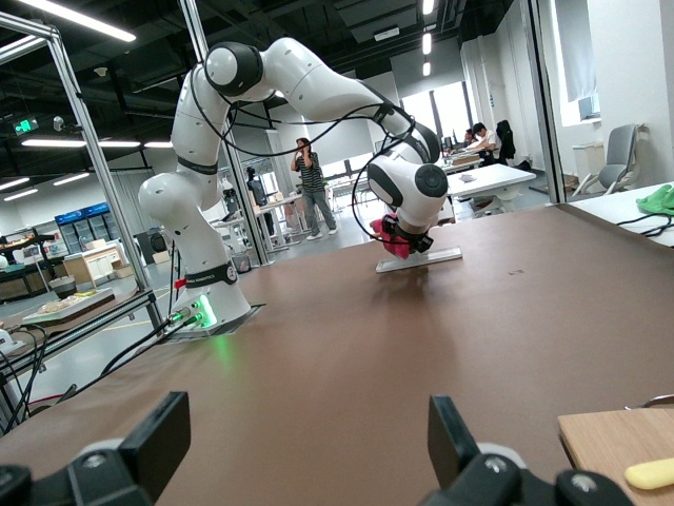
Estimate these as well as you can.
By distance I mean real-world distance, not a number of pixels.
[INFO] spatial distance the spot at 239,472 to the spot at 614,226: 103.5 cm
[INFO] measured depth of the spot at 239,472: 46.5 cm
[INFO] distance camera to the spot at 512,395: 47.9 cm
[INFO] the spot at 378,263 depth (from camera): 126.6 cm
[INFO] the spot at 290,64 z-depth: 82.1 cm
